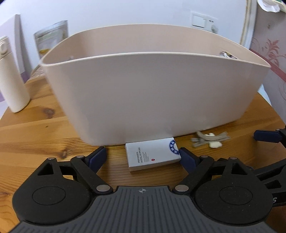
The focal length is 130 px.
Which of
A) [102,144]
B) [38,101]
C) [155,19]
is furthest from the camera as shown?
[155,19]

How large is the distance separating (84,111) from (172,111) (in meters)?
0.081

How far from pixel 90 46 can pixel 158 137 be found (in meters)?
0.216

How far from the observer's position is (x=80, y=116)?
0.367ft

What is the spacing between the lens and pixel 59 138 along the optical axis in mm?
173

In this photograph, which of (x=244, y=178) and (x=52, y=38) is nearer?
(x=244, y=178)

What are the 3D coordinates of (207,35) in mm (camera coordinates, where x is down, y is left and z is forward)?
(-192, -152, 241)

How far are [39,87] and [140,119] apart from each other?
0.342 meters

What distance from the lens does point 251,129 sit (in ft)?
0.613

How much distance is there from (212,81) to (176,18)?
1.829 feet

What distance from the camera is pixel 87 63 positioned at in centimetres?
7.4

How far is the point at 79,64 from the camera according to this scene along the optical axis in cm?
7.3

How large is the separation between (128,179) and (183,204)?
0.099 meters

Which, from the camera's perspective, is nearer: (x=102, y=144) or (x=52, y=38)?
(x=102, y=144)

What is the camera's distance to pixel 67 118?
0.203 meters

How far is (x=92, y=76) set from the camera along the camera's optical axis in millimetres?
82

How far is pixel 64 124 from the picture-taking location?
19.4 cm

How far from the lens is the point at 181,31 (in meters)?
0.244

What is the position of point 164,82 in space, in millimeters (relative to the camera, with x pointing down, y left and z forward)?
(-26, -16, 95)

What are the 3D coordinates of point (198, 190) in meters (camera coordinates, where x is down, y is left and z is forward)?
(0.037, -0.029, 0.055)

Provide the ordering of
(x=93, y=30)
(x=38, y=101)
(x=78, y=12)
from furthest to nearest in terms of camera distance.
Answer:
1. (x=78, y=12)
2. (x=38, y=101)
3. (x=93, y=30)

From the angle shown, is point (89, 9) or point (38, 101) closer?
point (38, 101)

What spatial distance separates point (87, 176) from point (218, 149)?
168 mm
